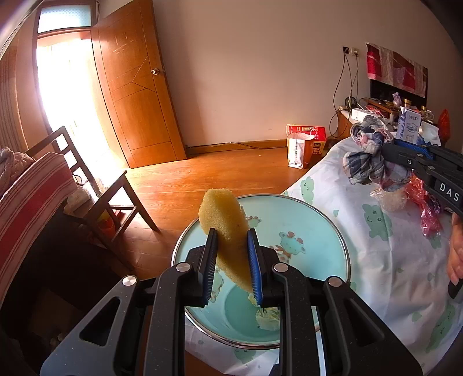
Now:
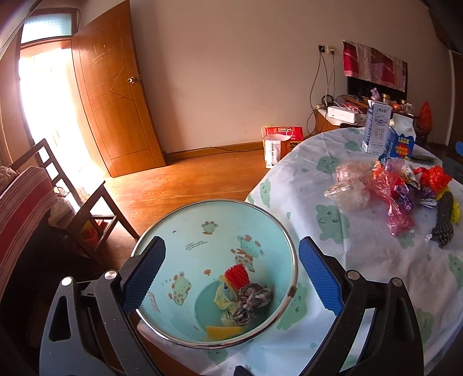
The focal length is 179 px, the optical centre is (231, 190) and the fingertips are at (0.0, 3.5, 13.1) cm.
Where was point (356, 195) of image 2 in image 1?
[397, 197]
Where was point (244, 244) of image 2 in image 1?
[284, 241]
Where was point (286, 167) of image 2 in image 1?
[330, 166]
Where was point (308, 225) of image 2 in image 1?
[358, 223]
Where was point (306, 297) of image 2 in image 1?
[356, 291]
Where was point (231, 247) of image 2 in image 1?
[271, 243]
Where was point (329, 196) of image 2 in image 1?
[375, 196]
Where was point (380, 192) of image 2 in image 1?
[415, 195]
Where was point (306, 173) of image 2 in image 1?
[349, 173]
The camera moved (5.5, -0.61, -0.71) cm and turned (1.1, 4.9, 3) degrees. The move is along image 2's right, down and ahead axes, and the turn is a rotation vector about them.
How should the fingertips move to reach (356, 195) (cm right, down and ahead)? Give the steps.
Same point in image 1: (397, 197)
Lens distortion: too large to triangulate
Depth by eye ≈ 20.3 cm
Right of the camera ≈ 17.2 cm
Down from the camera ≈ 0.7 cm
From the fingertips = (right, down, depth) - fingertips = (17.2, 0.7, 20.3) - (0.0, 3.5, 13.1) = (17.2, -2.8, 7.2) cm
Between the fingers? no
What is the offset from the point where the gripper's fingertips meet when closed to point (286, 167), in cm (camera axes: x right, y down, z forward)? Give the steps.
Same point in image 1: (330, 166)
Lens distortion: too large to triangulate
Depth by eye ≈ 32.5 cm
Right of the camera ≈ 10.3 cm
Down from the camera ≈ -4.3 cm
From the fingertips = (right, down, depth) - fingertips = (10.3, -4.3, 32.5) - (0.0, 3.5, 13.1) = (10.3, -7.8, 19.4) cm
Between the fingers? no
